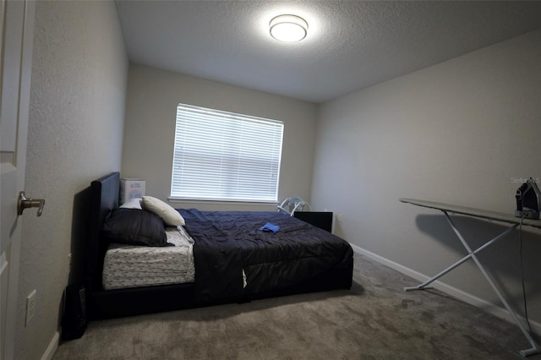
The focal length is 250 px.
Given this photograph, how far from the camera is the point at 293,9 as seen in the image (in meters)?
2.16

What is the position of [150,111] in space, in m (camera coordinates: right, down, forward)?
(-1.80, -1.02, 3.80)

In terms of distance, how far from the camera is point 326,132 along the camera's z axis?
15.4ft

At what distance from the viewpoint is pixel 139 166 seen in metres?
3.80

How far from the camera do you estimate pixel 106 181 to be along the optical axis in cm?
210

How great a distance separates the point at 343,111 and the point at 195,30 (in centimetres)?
267

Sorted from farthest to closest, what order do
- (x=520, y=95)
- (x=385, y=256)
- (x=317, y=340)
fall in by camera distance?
(x=385, y=256) > (x=520, y=95) > (x=317, y=340)

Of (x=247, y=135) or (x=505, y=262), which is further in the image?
(x=247, y=135)

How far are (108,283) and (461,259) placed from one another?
3044 mm

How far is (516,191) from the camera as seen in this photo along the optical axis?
2.21 m

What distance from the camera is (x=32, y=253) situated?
3.70 ft

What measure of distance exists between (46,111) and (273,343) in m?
1.85

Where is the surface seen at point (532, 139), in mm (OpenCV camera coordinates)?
(2235, -342, 2162)

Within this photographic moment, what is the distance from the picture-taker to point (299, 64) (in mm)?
3234

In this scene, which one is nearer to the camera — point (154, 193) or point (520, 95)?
point (520, 95)

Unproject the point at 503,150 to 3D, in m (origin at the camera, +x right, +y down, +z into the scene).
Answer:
(2.14, -0.28, 2.34)

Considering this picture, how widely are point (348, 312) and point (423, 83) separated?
8.98 feet

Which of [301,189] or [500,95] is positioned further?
[301,189]

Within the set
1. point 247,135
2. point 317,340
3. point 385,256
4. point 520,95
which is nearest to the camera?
point 317,340

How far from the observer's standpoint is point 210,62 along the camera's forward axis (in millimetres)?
3391

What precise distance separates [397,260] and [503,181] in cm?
147

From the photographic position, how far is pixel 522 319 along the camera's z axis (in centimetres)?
215

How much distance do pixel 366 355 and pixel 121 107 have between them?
143 inches
